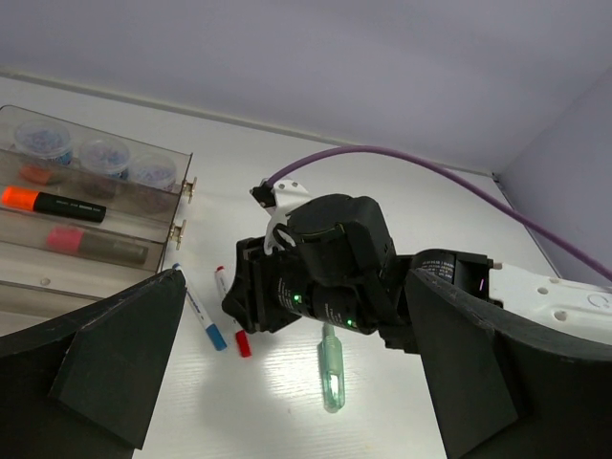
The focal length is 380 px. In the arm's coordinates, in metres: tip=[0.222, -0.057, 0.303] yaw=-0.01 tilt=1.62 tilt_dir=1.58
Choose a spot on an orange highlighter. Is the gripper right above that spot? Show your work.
Orange highlighter: pixel (17, 198)
Spot straight below the gripper: (187, 446)
Error right in the picture ≈ -0.243 m
Error up in the picture ≈ 0.229 m
Picture right, in the arm's axes = (cos(yaw), sin(yaw)) = (cos(-0.01), sin(-0.01)) = (1.000, -0.010)
Picture up, in the arm's axes = (-sin(yaw), cos(yaw)) = (0.010, 1.000)
Move = error right * picture right + error up * picture up = -0.243 * (1.000, -0.010) + 0.229 * (0.010, 1.000) = (-0.241, 0.231) m
New position = tip + move = (0.222, -0.057) + (-0.241, 0.231) = (-0.019, 0.174) m
Length of the move = sqrt((-0.241)^2 + 0.231^2) = 0.334 m
Lined up (within 0.02 m)? 0.334 >= 0.02, so no
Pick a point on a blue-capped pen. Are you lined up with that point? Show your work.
Blue-capped pen: pixel (205, 319)
Spot straight below the gripper: (187, 446)
Error right in the picture ≈ -0.007 m (as if seen from straight overhead; perspective puts the point's pixel right of the landing spot)
Error up in the picture ≈ 0.132 m
Picture right, in the arm's axes = (cos(yaw), sin(yaw)) = (cos(-0.01), sin(-0.01)) = (1.000, -0.010)
Picture up, in the arm's axes = (-sin(yaw), cos(yaw)) = (0.010, 1.000)
Move = error right * picture right + error up * picture up = -0.007 * (1.000, -0.010) + 0.132 * (0.010, 1.000) = (-0.006, 0.132) m
New position = tip + move = (0.222, -0.057) + (-0.006, 0.132) = (0.216, 0.075) m
Length of the move = sqrt((-0.006)^2 + 0.132^2) = 0.132 m
Lined up (within 0.02 m)? 0.132 >= 0.02, so no
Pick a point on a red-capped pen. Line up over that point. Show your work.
Red-capped pen: pixel (241, 337)
Spot straight below the gripper: (187, 446)
Error right in the picture ≈ 0.038 m
Error up in the picture ≈ 0.118 m
Picture right, in the arm's axes = (cos(yaw), sin(yaw)) = (cos(-0.01), sin(-0.01)) = (1.000, -0.010)
Picture up, in the arm's axes = (-sin(yaw), cos(yaw)) = (0.010, 1.000)
Move = error right * picture right + error up * picture up = 0.038 * (1.000, -0.010) + 0.118 * (0.010, 1.000) = (0.039, 0.118) m
New position = tip + move = (0.222, -0.057) + (0.039, 0.118) = (0.261, 0.061) m
Length of the move = sqrt(0.039^2 + 0.118^2) = 0.124 m
Lined up already (within 0.02 m)? 0.124 >= 0.02, so no
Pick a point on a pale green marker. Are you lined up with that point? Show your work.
Pale green marker: pixel (330, 348)
Spot straight below the gripper: (187, 446)
Error right in the picture ≈ 0.154 m
Error up in the picture ≈ 0.125 m
Picture right, in the arm's axes = (cos(yaw), sin(yaw)) = (cos(-0.01), sin(-0.01)) = (1.000, -0.010)
Picture up, in the arm's axes = (-sin(yaw), cos(yaw)) = (0.010, 1.000)
Move = error right * picture right + error up * picture up = 0.154 * (1.000, -0.010) + 0.125 * (0.010, 1.000) = (0.155, 0.123) m
New position = tip + move = (0.222, -0.057) + (0.155, 0.123) = (0.377, 0.066) m
Length of the move = sqrt(0.155^2 + 0.123^2) = 0.198 m
Lined up (within 0.02 m)? 0.198 >= 0.02, so no
